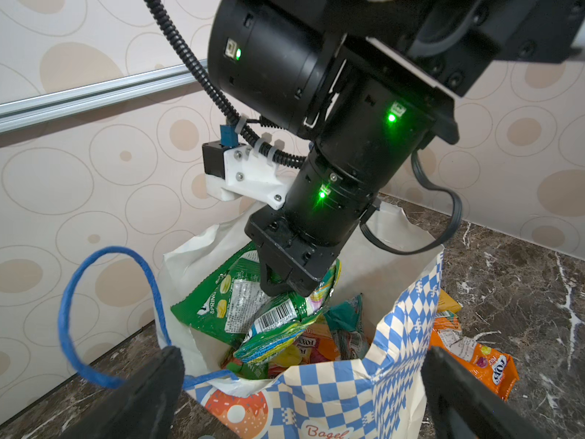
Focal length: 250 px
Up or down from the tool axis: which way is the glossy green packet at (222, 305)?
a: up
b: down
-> b
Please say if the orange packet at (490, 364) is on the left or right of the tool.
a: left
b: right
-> b
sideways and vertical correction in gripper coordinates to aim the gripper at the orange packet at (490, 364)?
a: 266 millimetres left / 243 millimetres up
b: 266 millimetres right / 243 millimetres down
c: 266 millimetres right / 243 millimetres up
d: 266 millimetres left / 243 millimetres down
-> b
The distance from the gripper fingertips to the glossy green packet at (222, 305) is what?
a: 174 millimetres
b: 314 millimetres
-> a
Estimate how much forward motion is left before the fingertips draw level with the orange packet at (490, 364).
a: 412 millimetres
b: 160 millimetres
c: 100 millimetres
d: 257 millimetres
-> b
